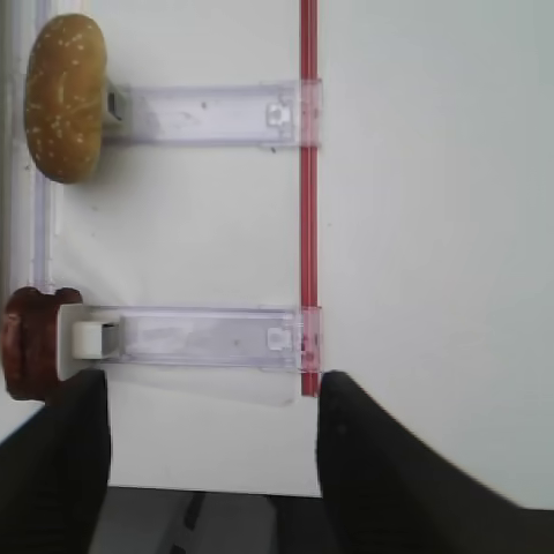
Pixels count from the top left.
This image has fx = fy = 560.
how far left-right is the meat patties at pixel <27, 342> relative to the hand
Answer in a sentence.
The off-center distance of the meat patties at pixel <27, 342> from the gripper centerline is 95 millimetres left.

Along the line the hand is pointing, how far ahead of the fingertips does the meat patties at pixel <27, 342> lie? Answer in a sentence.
Looking down the gripper's axis, the fingertips are behind the meat patties at pixel <27, 342> by 156 millimetres.

